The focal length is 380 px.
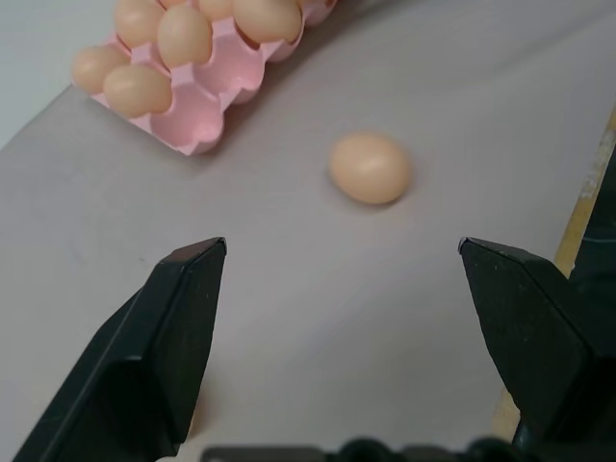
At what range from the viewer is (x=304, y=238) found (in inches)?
8.81

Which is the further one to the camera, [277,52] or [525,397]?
[277,52]

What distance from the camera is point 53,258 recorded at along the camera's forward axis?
0.250m

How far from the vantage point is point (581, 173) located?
21.3cm

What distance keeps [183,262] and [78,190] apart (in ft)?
0.797

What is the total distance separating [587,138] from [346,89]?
15.3 centimetres

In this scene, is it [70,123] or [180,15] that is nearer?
[180,15]

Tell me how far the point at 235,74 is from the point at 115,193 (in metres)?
0.120

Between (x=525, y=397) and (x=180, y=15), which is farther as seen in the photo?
(x=180, y=15)

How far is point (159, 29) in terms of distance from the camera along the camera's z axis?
0.846 ft

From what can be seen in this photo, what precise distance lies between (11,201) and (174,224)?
14.0 cm

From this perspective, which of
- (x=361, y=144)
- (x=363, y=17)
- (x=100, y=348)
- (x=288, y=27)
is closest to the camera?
(x=100, y=348)

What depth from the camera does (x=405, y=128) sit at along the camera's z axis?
24.4 cm

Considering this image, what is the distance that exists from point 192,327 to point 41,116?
12.93 inches

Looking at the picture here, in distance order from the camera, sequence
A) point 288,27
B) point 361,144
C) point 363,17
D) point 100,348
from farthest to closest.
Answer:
point 363,17 → point 288,27 → point 361,144 → point 100,348

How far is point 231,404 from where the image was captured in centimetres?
19.2

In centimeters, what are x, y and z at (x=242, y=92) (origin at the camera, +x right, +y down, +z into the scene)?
(-4.3, -9.2, 24.8)

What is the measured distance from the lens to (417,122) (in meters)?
0.244

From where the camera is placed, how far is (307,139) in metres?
0.255

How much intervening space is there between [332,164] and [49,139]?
0.238 meters

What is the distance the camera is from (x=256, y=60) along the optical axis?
262 millimetres

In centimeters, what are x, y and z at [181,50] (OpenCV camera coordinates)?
(-8.6, -12.5, 25.7)

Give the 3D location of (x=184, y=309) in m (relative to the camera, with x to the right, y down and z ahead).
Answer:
(-0.023, 0.014, 0.070)
